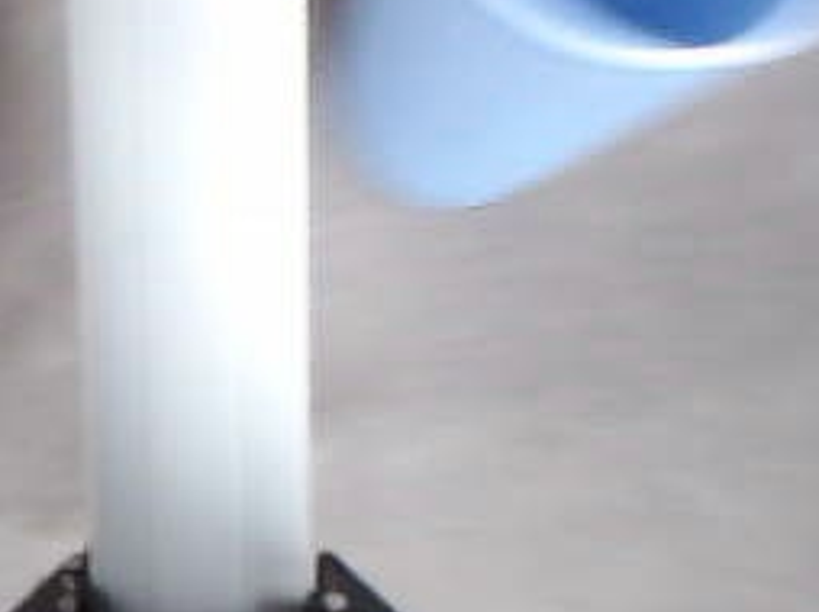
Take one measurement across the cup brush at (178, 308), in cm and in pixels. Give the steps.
Real span ≈ 1.8 cm
Opposite edges: (83, 311), (308, 306)
Apparent span = sqrt((308 - 83)^2 + (311 - 306)^2) = 225 px
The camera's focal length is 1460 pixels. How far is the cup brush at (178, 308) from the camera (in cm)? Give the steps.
Distance = focal length * real span / apparent span = 1460 * 1.8 / 225 = 11.7 cm
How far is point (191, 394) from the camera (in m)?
0.113
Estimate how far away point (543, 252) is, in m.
0.347
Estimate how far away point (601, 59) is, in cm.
24.3
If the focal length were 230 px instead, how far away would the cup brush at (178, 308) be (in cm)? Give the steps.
Distance = focal length * real span / apparent span = 230 * 1.8 / 225 = 1.8 cm
